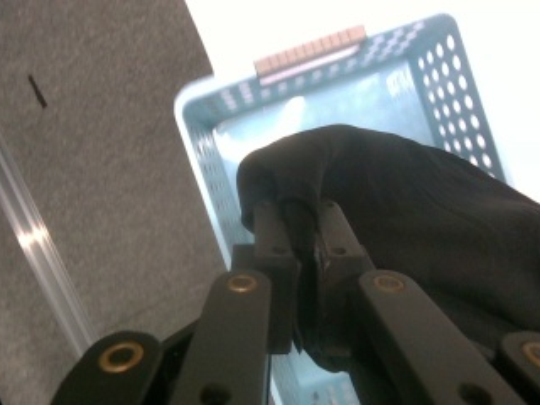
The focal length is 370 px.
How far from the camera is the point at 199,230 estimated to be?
102.0cm

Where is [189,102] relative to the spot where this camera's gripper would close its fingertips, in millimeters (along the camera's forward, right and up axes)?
(146, -63, 73)

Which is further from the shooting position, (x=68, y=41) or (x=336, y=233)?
(x=68, y=41)

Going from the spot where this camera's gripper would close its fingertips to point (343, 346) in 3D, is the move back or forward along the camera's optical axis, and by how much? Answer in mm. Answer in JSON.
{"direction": "back", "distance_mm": 32}

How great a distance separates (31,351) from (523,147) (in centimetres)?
123.8

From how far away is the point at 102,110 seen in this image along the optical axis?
993mm

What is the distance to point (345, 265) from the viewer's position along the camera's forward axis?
7.9 cm

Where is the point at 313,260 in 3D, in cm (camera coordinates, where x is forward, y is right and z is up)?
(8.9, 1.0, -1.4)

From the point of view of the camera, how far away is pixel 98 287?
3.361 ft

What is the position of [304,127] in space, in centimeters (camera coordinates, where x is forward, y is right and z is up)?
(33.7, 3.1, 6.9)

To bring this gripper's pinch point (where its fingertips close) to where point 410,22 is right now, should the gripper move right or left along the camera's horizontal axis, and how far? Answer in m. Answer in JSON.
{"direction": "right", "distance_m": 0.090}

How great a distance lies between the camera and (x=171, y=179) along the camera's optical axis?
1.009m

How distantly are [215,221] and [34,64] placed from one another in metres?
1.023

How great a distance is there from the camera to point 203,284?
1029mm

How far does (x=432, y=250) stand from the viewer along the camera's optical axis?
0.591ft

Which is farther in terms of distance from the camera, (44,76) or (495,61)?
(44,76)

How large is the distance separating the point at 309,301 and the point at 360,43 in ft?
0.734

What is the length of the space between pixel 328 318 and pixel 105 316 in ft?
3.638

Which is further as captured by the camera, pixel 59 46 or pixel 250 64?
pixel 59 46

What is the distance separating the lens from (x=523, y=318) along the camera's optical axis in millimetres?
167

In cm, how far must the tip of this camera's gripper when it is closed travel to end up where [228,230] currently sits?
17.3

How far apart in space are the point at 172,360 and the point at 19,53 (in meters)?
1.221

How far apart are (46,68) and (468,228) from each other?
3.732 feet

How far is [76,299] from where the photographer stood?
1.017 m

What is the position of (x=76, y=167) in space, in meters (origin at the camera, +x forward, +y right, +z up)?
(1.002, -0.540, 0.096)

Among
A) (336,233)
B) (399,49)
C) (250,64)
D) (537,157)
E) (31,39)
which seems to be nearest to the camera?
(336,233)

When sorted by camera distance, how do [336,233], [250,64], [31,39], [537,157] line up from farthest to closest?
[31,39] > [537,157] > [250,64] > [336,233]
